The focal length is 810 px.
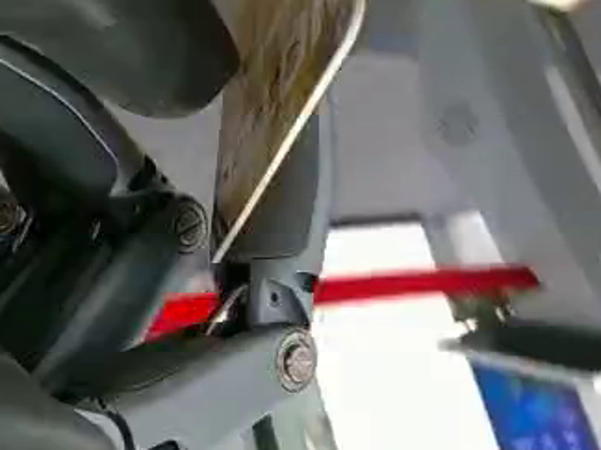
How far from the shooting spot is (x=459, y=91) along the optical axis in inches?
61.74

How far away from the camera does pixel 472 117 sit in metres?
1.547

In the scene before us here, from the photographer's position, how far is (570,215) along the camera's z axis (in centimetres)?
145.8

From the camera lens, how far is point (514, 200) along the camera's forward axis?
149.0 centimetres

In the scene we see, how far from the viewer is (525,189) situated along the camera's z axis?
146.7 centimetres
